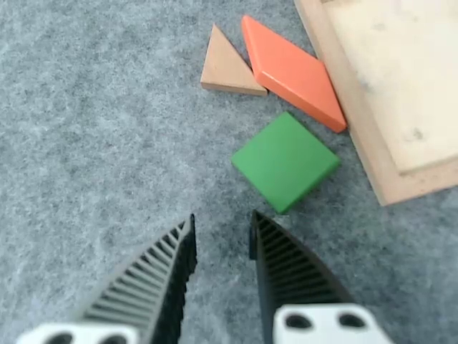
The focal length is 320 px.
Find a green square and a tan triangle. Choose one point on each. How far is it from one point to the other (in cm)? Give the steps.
Green square: pixel (285, 162), depth ≈ 13.6 cm
Tan triangle: pixel (225, 67), depth ≈ 15.5 cm
Offset in the image plane ≈ 5.2 cm
Depth offset = 15.5 - 13.6 = 1.9 cm
Distance = √(offset in the image plane² + depth offset²) = √(5.2² + 1.9²) = 5.5 cm
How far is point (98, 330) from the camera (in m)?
0.07
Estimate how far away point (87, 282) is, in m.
0.15
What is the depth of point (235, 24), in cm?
17.1
